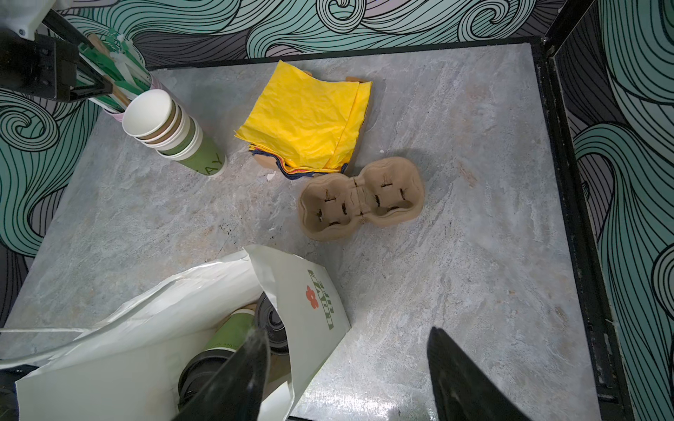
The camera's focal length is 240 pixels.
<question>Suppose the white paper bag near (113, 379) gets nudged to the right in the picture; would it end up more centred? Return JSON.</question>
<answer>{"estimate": "yes"}</answer>
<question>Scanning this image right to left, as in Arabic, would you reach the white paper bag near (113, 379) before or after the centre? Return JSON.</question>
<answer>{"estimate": "after"}</answer>
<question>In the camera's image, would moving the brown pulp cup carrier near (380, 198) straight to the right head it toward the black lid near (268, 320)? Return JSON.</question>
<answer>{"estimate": "no"}</answer>
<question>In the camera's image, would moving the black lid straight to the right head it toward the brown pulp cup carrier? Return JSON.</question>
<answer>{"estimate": "yes"}</answer>
